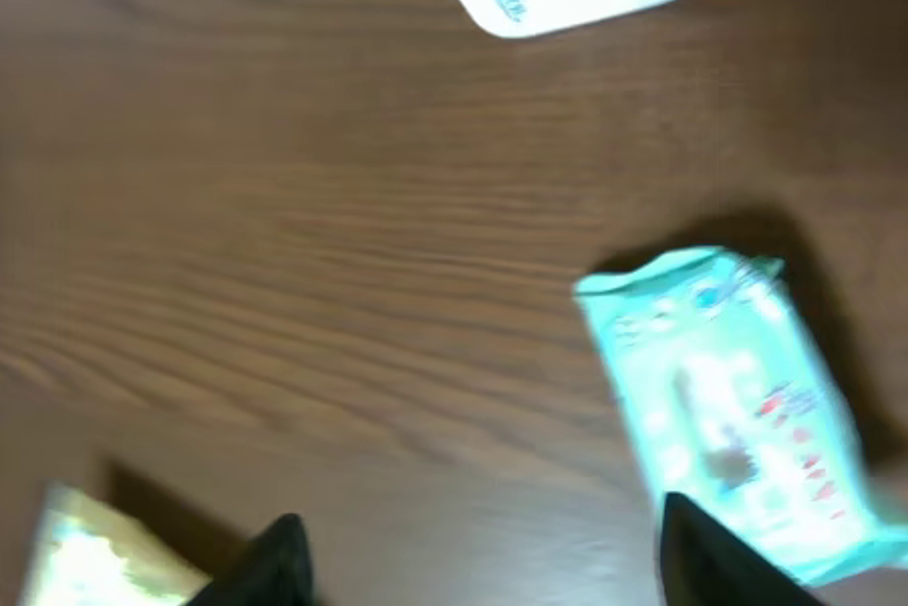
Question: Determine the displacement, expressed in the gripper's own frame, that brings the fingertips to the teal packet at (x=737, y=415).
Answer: Right 8.7 centimetres, then down 4.3 centimetres, then forward 10.6 centimetres

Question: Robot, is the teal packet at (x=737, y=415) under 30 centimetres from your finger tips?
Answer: Yes

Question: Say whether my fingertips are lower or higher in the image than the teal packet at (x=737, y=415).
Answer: Lower

